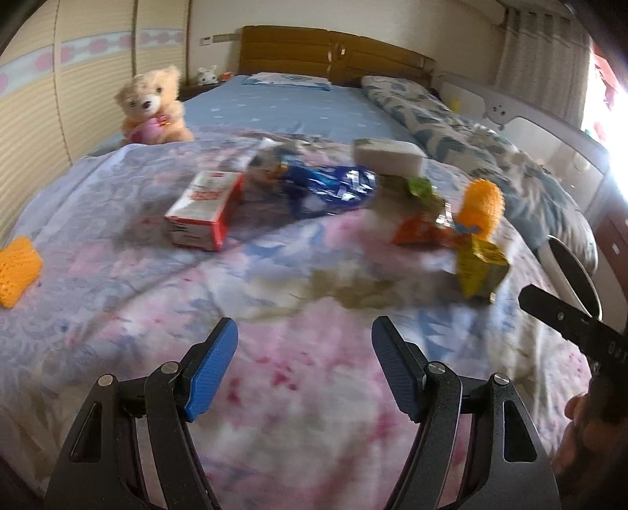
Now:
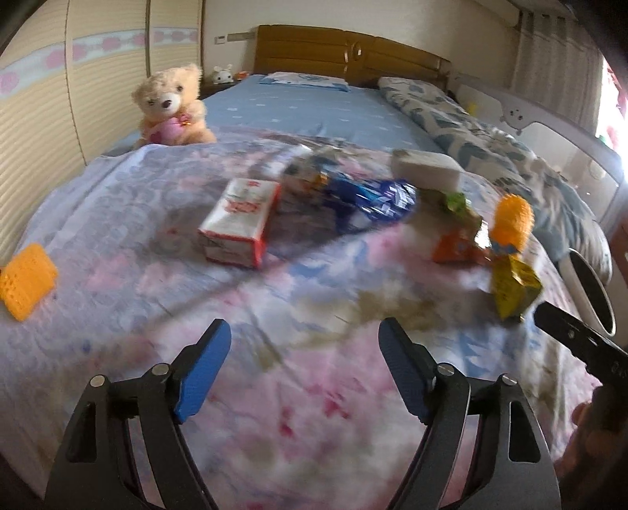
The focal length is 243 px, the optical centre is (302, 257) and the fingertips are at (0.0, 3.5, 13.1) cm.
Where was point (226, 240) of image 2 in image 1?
[188, 224]
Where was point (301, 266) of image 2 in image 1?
[256, 247]
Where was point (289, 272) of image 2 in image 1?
[244, 252]
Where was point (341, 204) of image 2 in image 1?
[293, 188]
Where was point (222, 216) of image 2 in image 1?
[186, 204]
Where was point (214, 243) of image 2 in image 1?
[178, 228]
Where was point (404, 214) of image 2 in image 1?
[363, 198]
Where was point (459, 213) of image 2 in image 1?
[424, 198]
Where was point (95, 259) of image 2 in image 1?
[76, 250]
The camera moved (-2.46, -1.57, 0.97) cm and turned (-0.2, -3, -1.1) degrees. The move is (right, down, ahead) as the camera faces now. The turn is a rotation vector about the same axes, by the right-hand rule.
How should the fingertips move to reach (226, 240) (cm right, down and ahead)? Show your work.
In image 1: (188, 224)
Lens distortion: too large to triangulate
Depth by eye ~ 17.0 cm
Right of the camera ~ -5.5 cm
Down from the camera ~ -1.3 cm
From the fingertips = (right, down, depth) - fingertips = (-5.5, -1.3, 17.0) - (0.0, 3.5, 13.1) = (-5.5, -4.8, 3.9) cm
Between the fingers? no
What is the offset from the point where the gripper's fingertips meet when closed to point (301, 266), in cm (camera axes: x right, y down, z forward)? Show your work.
In image 1: (256, 247)
Lens distortion: small
Corrected for the turn = (256, 247) rotated by (0.2, 3, 1.1) degrees = (269, 245)
Shift in x = 269 - 301 = -32 px
Pixels from centre = 269 - 302 = -33 px
Depth = (focal length * move right - pixels from centre * move ahead) / shift = (243 * (-2.46) - (-33) * 0.97) / (-32) = (-597.78 - (-32.01)) / (-32) = -565.77 / (-32) = 17.7 cm
Right of the camera = (x - centre x) * depth / focal length = (301 - 302) * 17.7 / 243 = -0.1 cm
Down from the camera = (y - centre y) * depth / focal length = (266 - 257) * 17.7 / 243 = 0.7 cm
From the fingertips = (right, down, depth) - fingertips = (-0.1, 0.7, 17.7) - (0.0, 3.5, 13.1) = (-0.1, -2.8, 4.6) cm
Between the fingers? no
